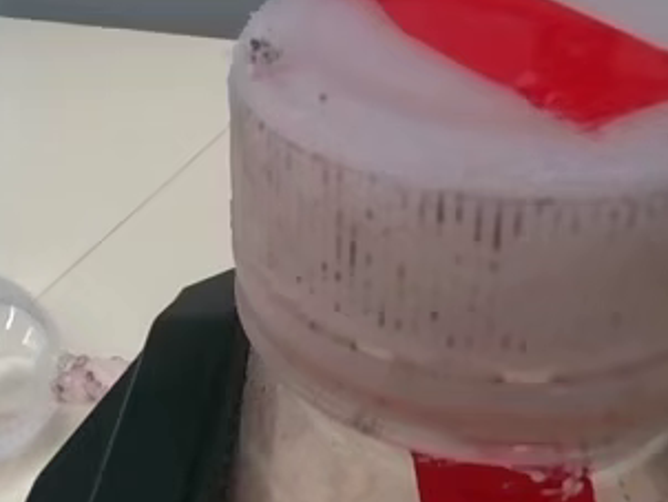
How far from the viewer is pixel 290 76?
6.1cm

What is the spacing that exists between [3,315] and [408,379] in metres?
0.26

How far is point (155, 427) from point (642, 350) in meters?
0.04

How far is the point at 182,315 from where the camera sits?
7.6 cm

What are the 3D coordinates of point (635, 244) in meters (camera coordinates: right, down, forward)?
(0.019, 0.000, 0.053)

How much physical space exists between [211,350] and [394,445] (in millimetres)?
18

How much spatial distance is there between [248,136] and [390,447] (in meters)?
0.02

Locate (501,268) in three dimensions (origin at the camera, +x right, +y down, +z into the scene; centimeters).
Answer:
(1.0, 0.1, 5.3)

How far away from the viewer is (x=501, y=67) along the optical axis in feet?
0.20

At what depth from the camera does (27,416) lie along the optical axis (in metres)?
0.29

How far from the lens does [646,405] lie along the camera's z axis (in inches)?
2.35

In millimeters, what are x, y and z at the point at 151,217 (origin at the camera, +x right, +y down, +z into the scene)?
(-90, -17, 439)

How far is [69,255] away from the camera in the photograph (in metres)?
0.41

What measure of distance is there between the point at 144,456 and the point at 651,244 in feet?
0.12

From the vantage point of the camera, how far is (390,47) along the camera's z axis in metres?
0.06

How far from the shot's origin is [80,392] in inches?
11.21

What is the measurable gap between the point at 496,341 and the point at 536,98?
0.053ft

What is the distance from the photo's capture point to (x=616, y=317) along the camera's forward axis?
0.06m
